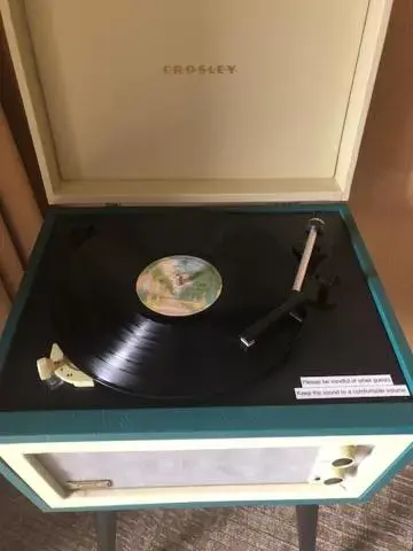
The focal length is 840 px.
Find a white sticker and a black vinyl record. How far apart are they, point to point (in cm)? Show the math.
White sticker: at (347, 381), depth: about 93.9 cm
Black vinyl record: at (173, 340), depth: about 95.5 cm
Difference in the image plane: about 20.1 cm
Depth difference = 95.5 - 93.9 = 1.6 cm
Distance = sqrt(difference in the image plane^2 + depth difference^2) = sqrt(20.1^2 + 1.6^2) = 20.2 cm
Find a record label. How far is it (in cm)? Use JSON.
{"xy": [179, 285], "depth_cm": 101.9}
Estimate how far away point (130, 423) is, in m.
0.893
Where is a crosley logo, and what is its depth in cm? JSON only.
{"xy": [200, 69], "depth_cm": 106.8}
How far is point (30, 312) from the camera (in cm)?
101.4
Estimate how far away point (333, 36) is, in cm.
104.2
